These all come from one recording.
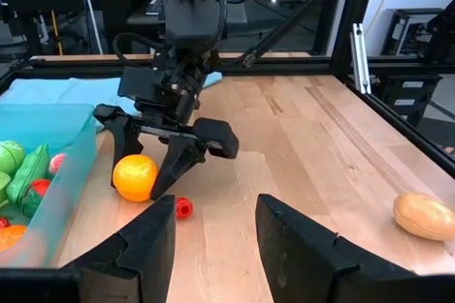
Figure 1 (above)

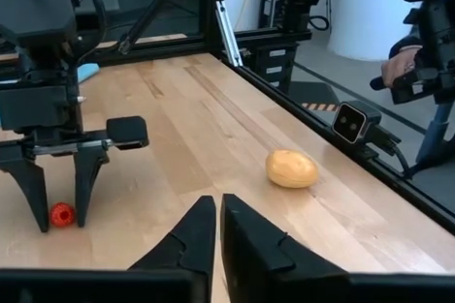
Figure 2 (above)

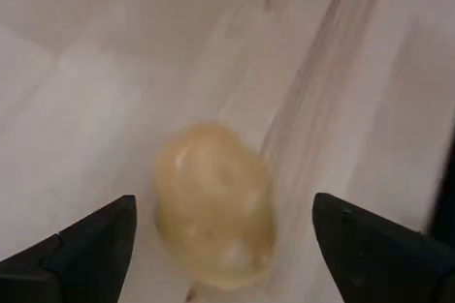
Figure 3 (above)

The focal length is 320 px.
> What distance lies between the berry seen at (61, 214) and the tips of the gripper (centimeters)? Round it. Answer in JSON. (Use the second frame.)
{"estimate_cm": 25}
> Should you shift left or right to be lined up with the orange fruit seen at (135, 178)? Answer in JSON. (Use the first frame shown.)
{"estimate": "left"}
